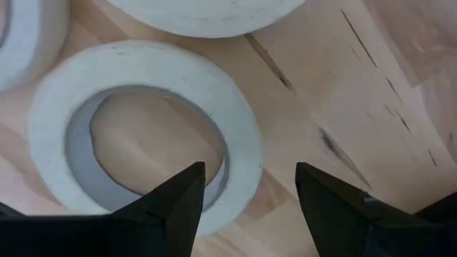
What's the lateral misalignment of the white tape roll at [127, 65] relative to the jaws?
5.2 cm to the left
